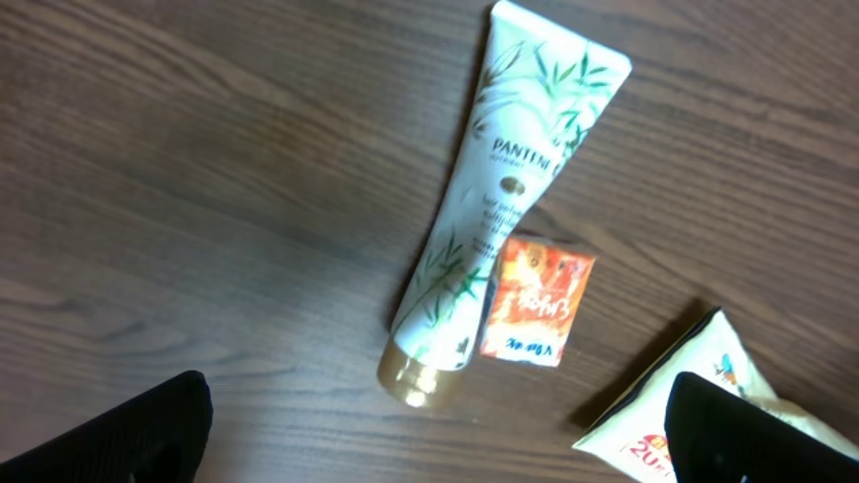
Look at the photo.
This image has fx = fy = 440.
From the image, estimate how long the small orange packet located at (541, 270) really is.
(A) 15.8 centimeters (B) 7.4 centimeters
B

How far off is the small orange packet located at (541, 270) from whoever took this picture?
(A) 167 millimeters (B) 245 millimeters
B

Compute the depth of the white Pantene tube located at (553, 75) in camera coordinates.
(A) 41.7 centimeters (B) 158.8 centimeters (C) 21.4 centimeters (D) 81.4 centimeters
C

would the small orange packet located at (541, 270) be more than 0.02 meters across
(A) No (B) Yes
B

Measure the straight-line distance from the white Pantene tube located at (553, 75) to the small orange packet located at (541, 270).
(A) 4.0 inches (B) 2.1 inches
A

